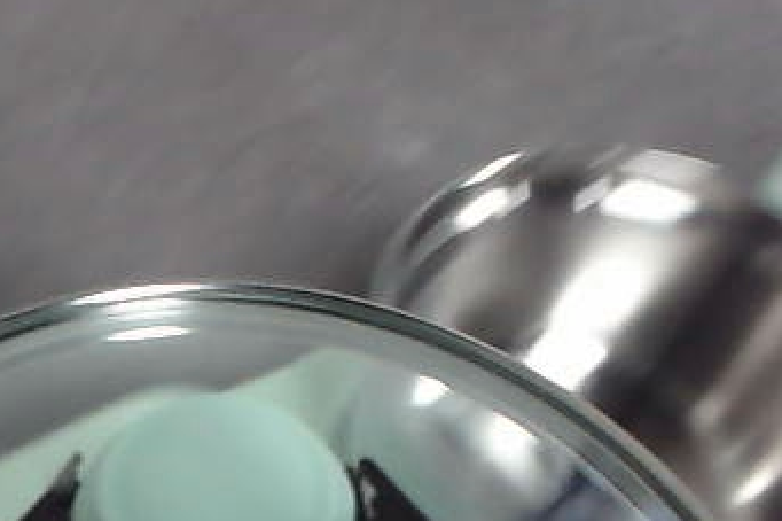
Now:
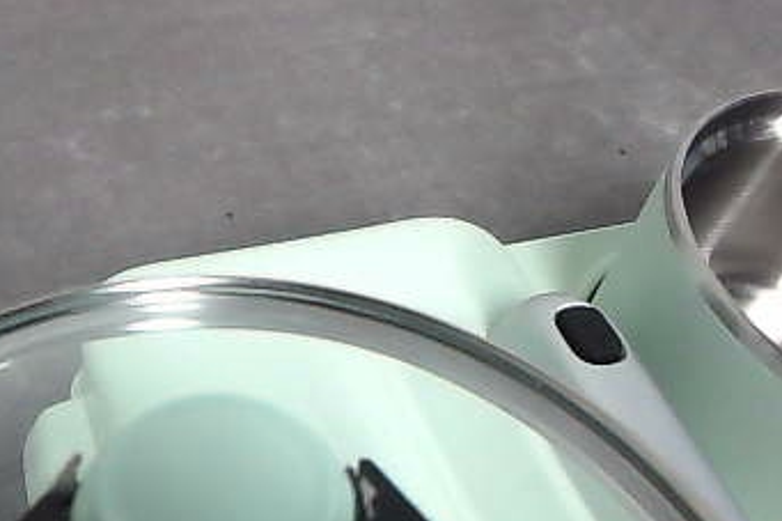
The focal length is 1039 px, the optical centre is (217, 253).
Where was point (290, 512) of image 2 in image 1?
moved
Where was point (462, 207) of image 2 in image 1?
hidden
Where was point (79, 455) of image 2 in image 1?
moved
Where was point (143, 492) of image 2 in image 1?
moved
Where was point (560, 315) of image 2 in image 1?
out of view
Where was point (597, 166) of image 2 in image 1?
[340, 213]
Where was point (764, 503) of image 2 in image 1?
out of view
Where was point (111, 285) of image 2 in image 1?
moved
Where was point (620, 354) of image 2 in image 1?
out of view
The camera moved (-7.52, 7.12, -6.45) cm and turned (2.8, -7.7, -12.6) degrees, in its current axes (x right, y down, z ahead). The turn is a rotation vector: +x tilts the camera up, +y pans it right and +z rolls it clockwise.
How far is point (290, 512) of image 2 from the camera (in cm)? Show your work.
Match in image 1: it moved, so can't triangulate
Depth by eye ~ 10.0 cm
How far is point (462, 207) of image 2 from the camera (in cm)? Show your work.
Match in image 1: hidden, so can't triangulate
Depth by eye ~ 51.8 cm
